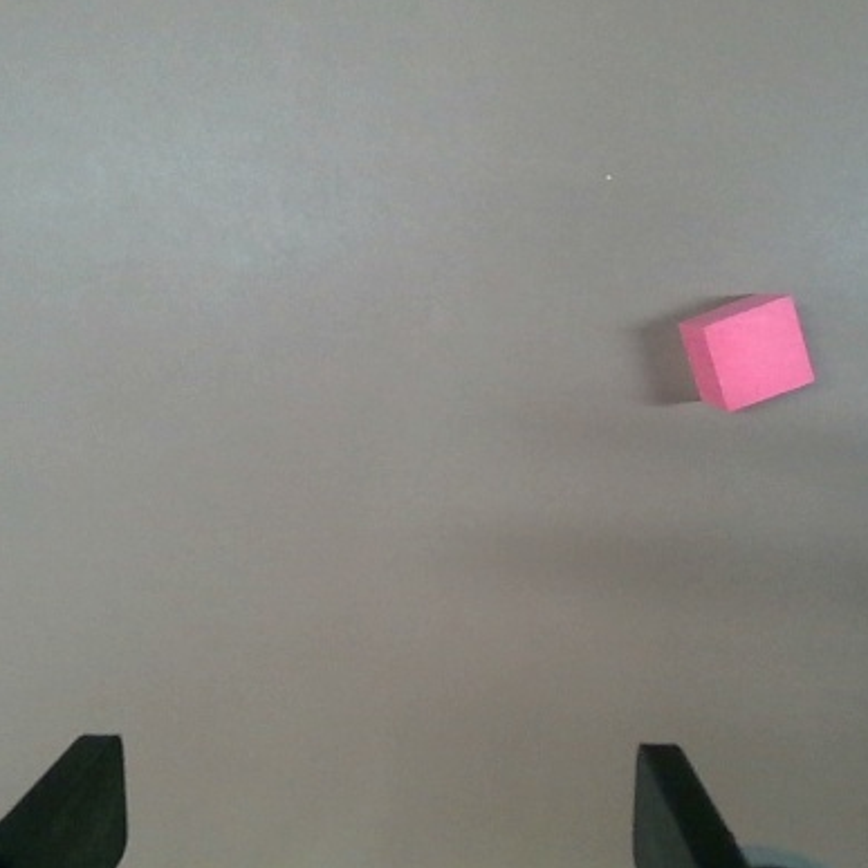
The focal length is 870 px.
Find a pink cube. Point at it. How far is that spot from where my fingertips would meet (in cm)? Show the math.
Where the fingertips would meet: at (380, 793), depth ≈ 16.4 cm
Pink cube: at (745, 344), depth ≈ 55.8 cm
Ahead = object depth - fingertip depth = 55.8 - 16.4 = 39.4 cm
Right of the fingertips ≈ 21.0 cm
Down from the fingertips ≈ -14.0 cm
Total distance = √(ahead² + right² + down²) = √(39.4² + 21.0² + (-14.0)²) = 46.8 cm
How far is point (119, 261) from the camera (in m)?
0.612
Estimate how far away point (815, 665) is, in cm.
66.3
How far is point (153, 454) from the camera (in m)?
0.640
